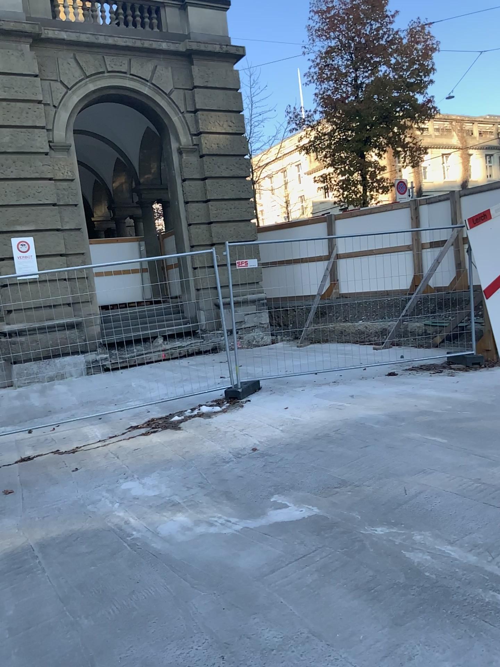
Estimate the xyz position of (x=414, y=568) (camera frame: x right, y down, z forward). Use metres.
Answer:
(0.81, 1.18, 2.70)

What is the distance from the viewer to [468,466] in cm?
382

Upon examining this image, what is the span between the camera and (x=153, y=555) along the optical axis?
323cm

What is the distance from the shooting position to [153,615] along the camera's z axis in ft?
8.57

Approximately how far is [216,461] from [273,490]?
2.87 feet

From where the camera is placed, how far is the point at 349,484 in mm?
3818

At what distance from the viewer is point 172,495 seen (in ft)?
13.4

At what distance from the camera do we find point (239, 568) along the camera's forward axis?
9.63ft

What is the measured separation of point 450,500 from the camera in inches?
132

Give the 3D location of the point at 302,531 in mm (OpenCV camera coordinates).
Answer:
(313, 1206, 3250)

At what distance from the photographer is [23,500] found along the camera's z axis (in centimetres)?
434

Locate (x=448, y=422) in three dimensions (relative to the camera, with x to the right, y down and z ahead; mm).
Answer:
(1703, 820, 4730)

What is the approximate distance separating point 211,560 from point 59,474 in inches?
89.6

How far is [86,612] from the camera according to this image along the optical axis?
2.73 meters

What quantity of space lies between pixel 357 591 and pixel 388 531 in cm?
59
